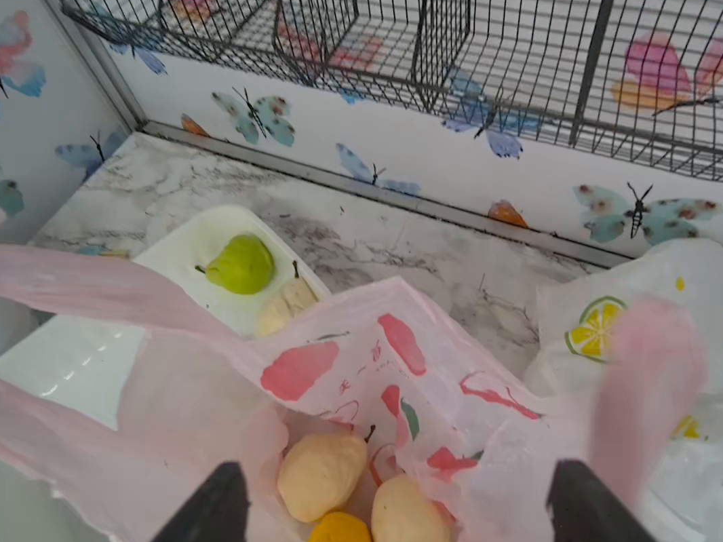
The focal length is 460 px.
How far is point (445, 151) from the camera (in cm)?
59.3
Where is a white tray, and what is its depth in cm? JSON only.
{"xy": [69, 363], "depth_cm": 53.0}
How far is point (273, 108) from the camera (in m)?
0.670
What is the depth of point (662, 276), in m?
0.421
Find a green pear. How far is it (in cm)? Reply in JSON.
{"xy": [241, 270], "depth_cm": 54.7}
